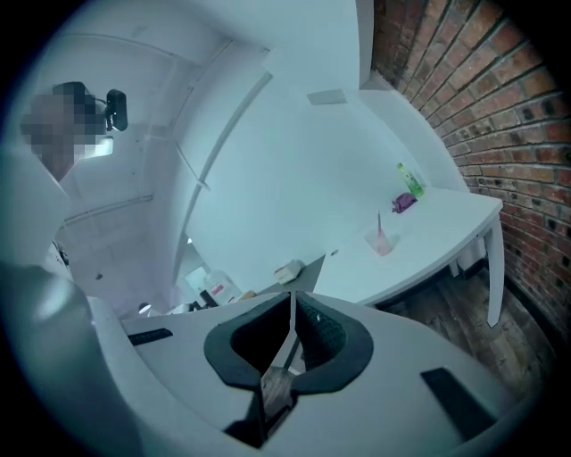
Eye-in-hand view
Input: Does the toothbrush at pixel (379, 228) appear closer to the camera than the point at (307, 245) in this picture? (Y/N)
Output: Y
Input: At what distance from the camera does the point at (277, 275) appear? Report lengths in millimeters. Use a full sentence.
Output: Looking through the camera, the point at (277, 275) is about 1011 millimeters away.
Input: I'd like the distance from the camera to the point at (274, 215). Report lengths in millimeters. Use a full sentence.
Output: From the viewpoint of this photo, the point at (274, 215) is 1071 millimeters away.
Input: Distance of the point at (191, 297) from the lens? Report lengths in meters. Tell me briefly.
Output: The point at (191, 297) is at a depth of 3.241 meters.
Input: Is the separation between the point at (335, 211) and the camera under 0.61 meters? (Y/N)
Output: N
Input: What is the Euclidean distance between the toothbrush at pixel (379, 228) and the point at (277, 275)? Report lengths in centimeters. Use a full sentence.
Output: The actual distance between the toothbrush at pixel (379, 228) and the point at (277, 275) is close to 80.6 centimeters.
